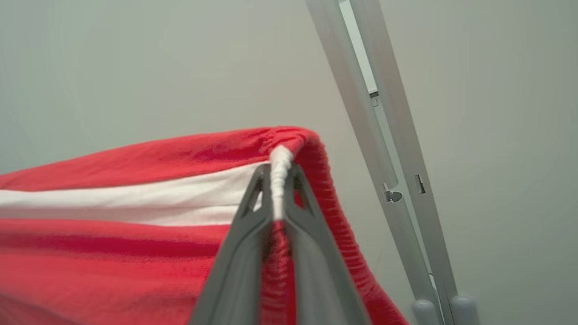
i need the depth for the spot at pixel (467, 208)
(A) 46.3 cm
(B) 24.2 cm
A
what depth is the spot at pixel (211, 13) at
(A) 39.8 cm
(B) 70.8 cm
A
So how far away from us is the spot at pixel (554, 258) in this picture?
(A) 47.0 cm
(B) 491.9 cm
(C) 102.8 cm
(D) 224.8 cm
A
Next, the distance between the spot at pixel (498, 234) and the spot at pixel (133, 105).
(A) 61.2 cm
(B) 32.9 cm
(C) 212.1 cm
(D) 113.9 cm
A
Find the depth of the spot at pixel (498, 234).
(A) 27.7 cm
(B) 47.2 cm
B
